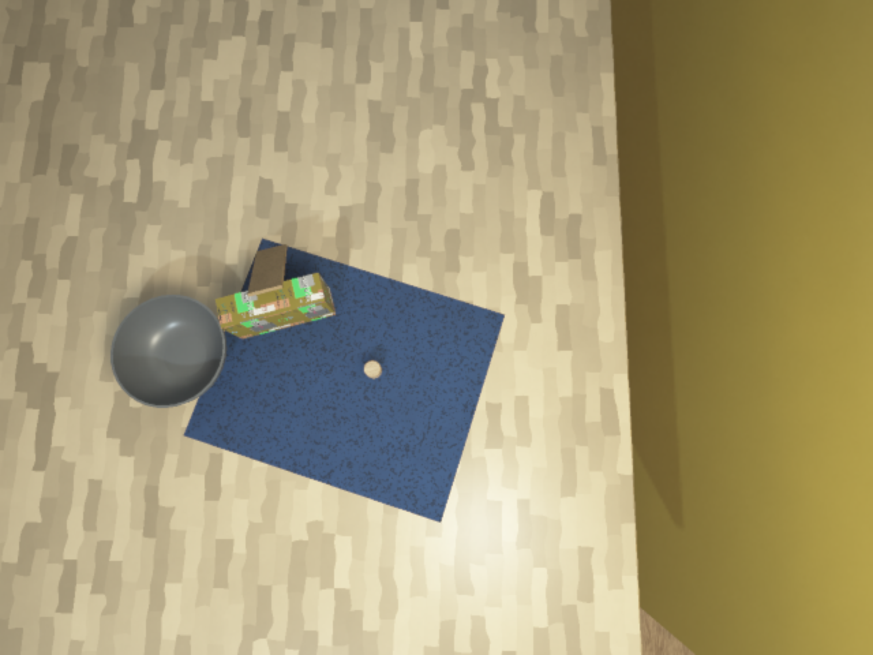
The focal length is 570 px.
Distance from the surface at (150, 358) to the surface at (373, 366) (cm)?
Approximately 29.5 cm
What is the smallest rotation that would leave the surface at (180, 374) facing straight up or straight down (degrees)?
Approximately 4°
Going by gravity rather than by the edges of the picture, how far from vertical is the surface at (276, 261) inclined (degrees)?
Approximately 44°
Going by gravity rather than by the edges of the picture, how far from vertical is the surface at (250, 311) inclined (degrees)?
Approximately 89°
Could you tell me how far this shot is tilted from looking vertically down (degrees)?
Approximately 11°
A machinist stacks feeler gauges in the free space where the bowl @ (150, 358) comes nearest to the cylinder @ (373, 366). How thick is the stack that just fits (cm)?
Approximately 17.2 cm
